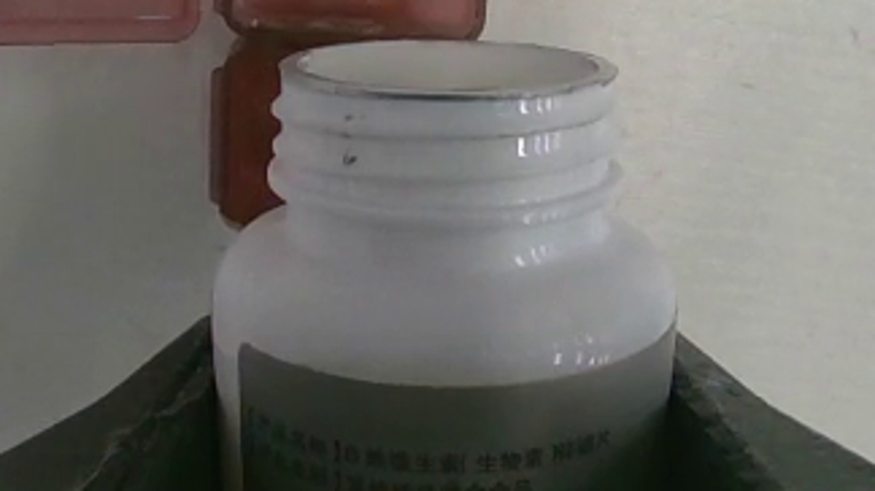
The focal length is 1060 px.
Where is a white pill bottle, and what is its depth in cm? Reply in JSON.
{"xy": [446, 322], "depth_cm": 9.6}
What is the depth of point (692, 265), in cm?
19.8
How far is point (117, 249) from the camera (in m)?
0.182
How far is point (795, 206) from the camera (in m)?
0.198
